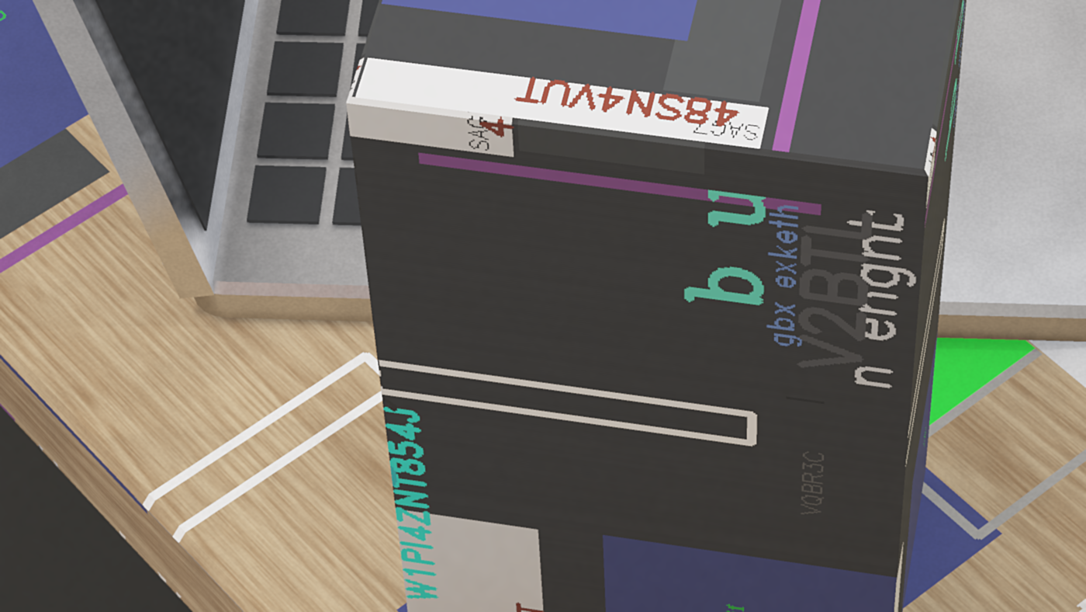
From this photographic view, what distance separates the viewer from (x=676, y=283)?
582 millimetres

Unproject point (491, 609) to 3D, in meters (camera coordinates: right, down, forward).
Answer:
(-0.010, 0.060, 0.673)

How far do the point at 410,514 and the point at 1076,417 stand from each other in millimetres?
155

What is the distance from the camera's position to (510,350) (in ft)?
1.987

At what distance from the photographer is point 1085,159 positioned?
748 mm

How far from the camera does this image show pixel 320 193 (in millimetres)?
749

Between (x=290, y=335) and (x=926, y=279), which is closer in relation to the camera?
(x=926, y=279)

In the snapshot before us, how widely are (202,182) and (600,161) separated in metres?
0.192

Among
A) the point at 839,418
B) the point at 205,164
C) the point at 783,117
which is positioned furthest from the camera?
the point at 205,164

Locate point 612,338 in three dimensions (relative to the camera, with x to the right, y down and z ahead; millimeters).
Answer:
(12, 6, 597)

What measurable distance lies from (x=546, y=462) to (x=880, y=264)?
0.092 m

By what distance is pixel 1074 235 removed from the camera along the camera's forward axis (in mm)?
735

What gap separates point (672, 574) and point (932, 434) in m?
0.092

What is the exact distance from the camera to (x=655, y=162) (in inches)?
21.97

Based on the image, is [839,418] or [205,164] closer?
[839,418]

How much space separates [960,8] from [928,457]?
0.156 m

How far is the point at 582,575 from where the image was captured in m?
0.657

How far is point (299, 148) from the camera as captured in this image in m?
0.758

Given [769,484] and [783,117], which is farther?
[769,484]

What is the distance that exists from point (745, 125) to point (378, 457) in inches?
7.42

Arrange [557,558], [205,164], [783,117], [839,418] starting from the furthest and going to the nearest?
[205,164]
[557,558]
[839,418]
[783,117]

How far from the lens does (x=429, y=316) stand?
0.603 metres

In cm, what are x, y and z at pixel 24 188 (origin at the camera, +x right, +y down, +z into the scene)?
(-11.8, -2.7, 77.0)
